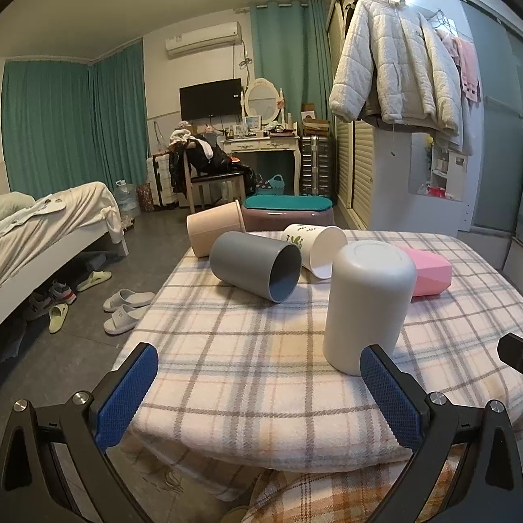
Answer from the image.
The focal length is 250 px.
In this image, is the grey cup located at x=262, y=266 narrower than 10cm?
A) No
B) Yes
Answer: B) Yes
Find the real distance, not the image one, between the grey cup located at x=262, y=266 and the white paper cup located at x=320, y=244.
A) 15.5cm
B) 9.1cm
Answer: B) 9.1cm
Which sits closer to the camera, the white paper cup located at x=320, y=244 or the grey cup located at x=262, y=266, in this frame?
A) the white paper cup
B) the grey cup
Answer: B) the grey cup
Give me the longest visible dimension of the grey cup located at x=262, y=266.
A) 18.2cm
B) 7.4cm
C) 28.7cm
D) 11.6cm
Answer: D) 11.6cm
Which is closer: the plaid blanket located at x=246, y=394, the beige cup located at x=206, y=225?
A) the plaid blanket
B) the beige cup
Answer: A) the plaid blanket
